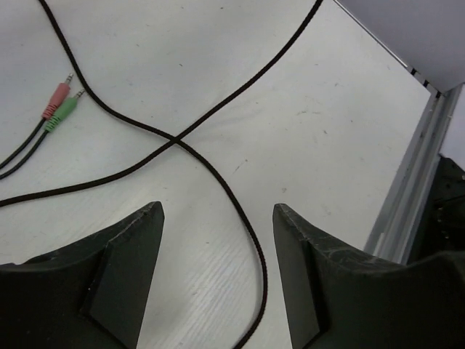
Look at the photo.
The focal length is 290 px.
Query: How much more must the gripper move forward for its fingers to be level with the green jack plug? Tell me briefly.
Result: Something like 10.8 cm.
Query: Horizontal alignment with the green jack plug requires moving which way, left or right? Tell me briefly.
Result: I'm going with left.
